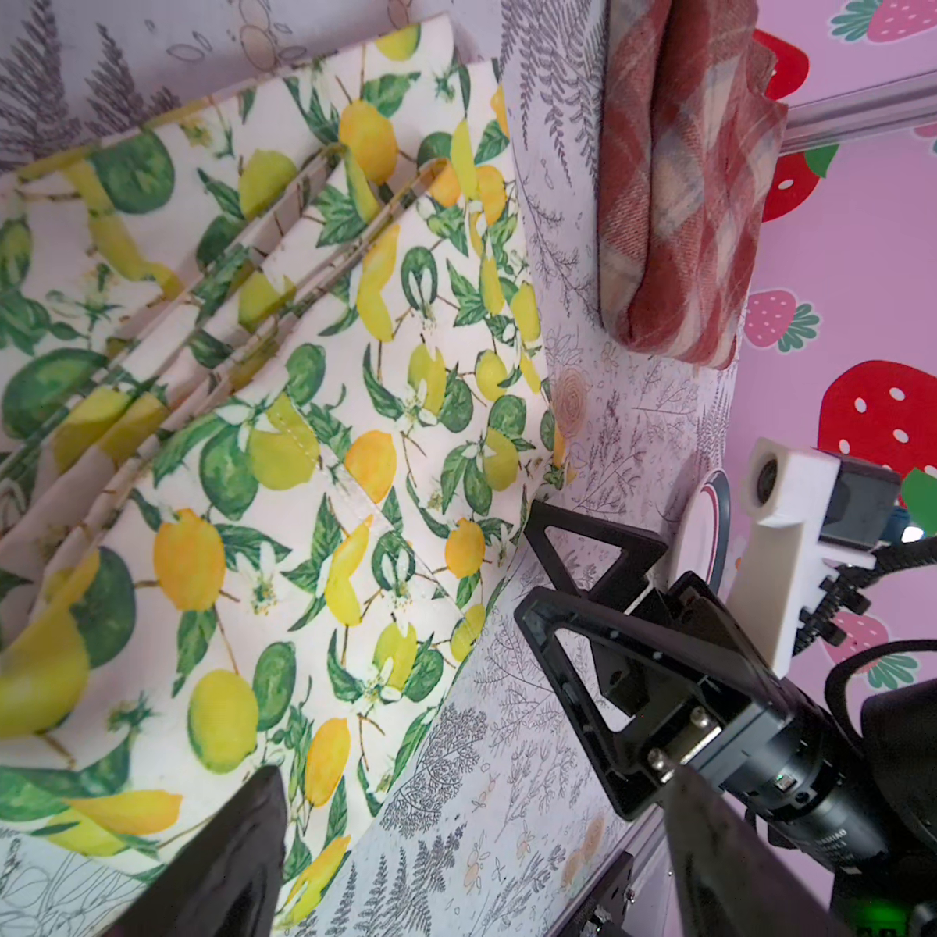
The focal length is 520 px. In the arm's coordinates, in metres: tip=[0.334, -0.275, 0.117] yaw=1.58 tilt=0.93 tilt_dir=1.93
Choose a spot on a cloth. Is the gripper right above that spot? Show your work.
Cloth: pixel (690, 128)
Spot straight below the gripper: (254, 665)
Error right in the image ~ 0.261 m
Error up in the image ~ 0.199 m
Image right, in the arm's axes = (cos(yaw), sin(yaw)) = (cos(1.58), sin(1.58)) = (-0.009, 1.000)
Image up, in the arm's axes = (-sin(yaw), cos(yaw)) = (-1.000, -0.009)
Move = error right * image right + error up * image up = 0.261 * (-0.009, 1.000) + 0.199 * (-1.000, -0.009) = (-0.201, 0.259) m
New position = tip + move = (0.334, -0.275) + (-0.201, 0.259) = (0.133, -0.016) m
Length of the move = sqrt((-0.201)**2 + 0.259**2) = 0.328 m
Lined up (within 0.02 m)? 0.328 >= 0.02, so no
